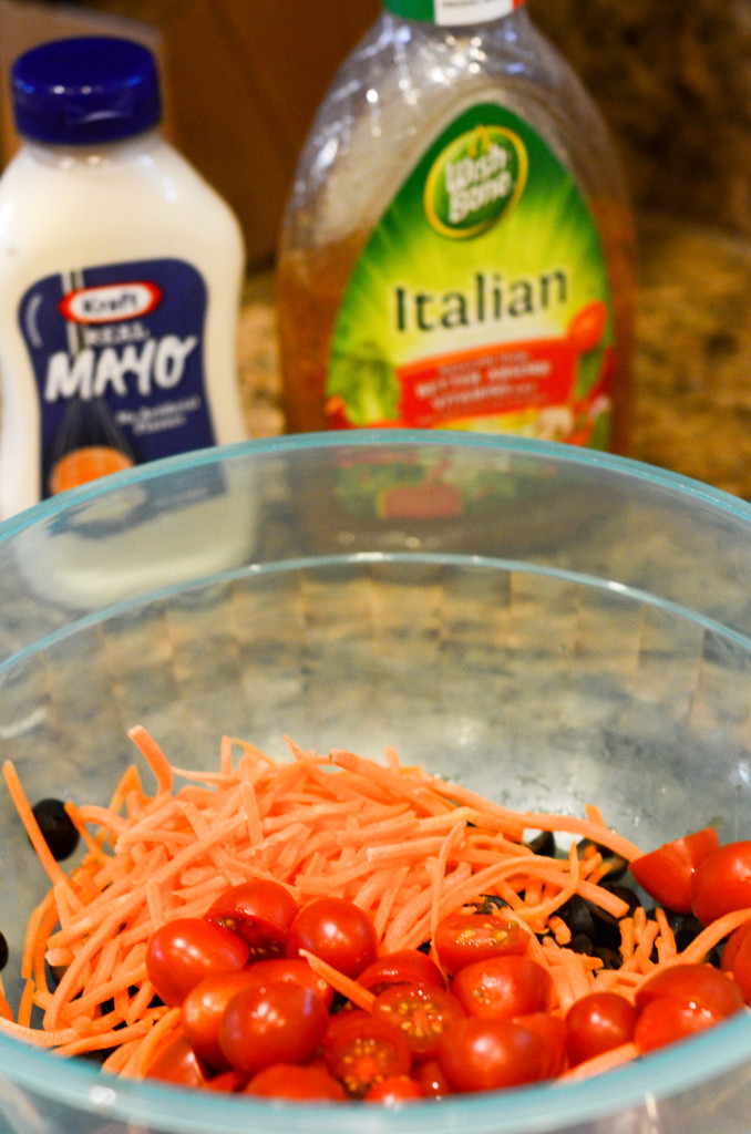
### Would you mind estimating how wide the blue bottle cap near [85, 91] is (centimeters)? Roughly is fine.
4 cm

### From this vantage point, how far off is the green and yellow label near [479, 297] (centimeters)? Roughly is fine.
61 cm

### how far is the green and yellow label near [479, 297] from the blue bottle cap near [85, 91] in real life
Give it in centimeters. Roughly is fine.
13 cm

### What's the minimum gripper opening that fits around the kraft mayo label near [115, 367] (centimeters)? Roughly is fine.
5 cm

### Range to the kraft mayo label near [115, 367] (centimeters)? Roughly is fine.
58 cm

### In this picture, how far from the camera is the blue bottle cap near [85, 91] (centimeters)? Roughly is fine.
54 cm

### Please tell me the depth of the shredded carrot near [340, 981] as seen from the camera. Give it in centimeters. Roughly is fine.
44 cm

